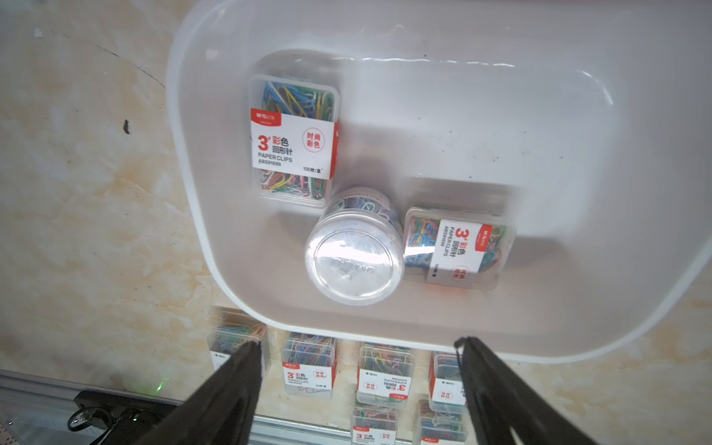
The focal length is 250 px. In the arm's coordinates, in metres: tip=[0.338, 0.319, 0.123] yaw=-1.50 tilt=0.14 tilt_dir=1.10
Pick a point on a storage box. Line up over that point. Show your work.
Storage box: pixel (385, 328)
Going straight down, the gripper lands at: (371, 268)
Gap right in the picture: about 0.011 m
Gap up in the picture: about -0.035 m
Picture right, in the arm's axes = (cos(yaw), sin(yaw)) = (cos(-1.50), sin(-1.50)) = (0.071, -0.997)
Picture up, in the arm's axes = (-sin(yaw), cos(yaw)) = (0.997, 0.071)
Move = gap right * picture right + gap up * picture up = 0.011 * (0.071, -0.997) + (-0.035) * (0.997, 0.071) = (-0.034, -0.013) m
Target = tip + move = (0.338, 0.319) + (-0.034, -0.013) = (0.304, 0.306) m
Length of the move = sqrt((-0.034)^2 + (-0.013)^2) = 0.036 m
Lined up before moving (within 0.02 m)? 0.036 >= 0.02, so no
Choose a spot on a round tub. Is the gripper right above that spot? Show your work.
Round tub: pixel (354, 262)
Going straight down, the gripper lands at: (371, 268)
Gap right in the picture: about -0.011 m
Gap up in the picture: about 0.004 m
Picture right, in the arm's axes = (cos(yaw), sin(yaw)) = (cos(-1.50), sin(-1.50)) = (0.071, -0.997)
Picture up, in the arm's axes = (-sin(yaw), cos(yaw)) = (0.997, 0.071)
Move = gap right * picture right + gap up * picture up = -0.011 * (0.071, -0.997) + 0.004 * (0.997, 0.071) = (0.003, 0.011) m
Target = tip + move = (0.338, 0.319) + (0.003, 0.011) = (0.341, 0.330) m
Length of the move = sqrt(0.003^2 + 0.011^2) = 0.011 m
Lined up (within 0.02 m)? 0.011 < 0.02, so yes
